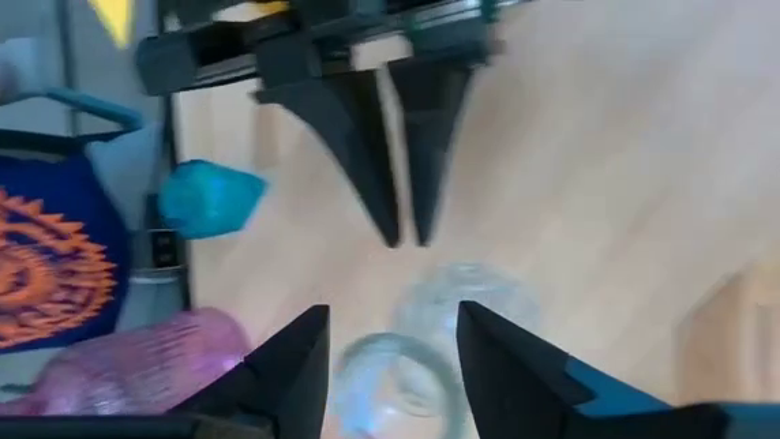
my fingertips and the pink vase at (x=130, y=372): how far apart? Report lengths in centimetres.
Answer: My estimate: 17.1 cm.
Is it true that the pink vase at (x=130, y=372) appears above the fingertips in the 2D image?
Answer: No.
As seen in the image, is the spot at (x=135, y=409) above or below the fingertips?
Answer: In the image, the spot at (x=135, y=409) is below the fingertips.
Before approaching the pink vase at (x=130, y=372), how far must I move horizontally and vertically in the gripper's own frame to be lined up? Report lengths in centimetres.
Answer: Go 12.2 cm left and 8.1 cm down.
